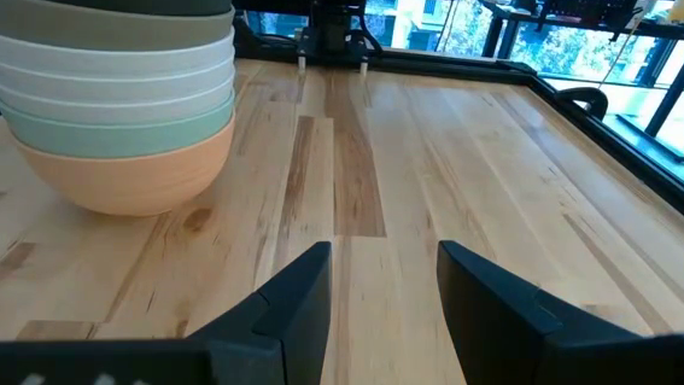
Q: Let me know the depth of the olive-grey bowl near x=92, y=23.
A: approximately 20.0 cm
Q: What's the camera's distance to the spot at x=281, y=316?
A: approximately 6.6 cm
Q: Camera-to-peach-orange bowl near x=128, y=171 range?
A: approximately 24.9 cm
Q: How far do you reckon the mint green bowl near x=122, y=129 is from the peach-orange bowl near x=128, y=171?
A: approximately 2.9 cm
Q: need distance the olive-grey bowl near x=92, y=23 to the spot at x=305, y=379
A: approximately 21.1 cm
Q: Find out if the spot at x=305, y=379 is farther than 10 cm from the camera
(yes/no)
A: no
Q: Camera distance of the mint green bowl near x=122, y=129?
A: approximately 23.4 cm
Q: Depth estimate for the spot at x=30, y=266, please.
A: approximately 25.9 cm
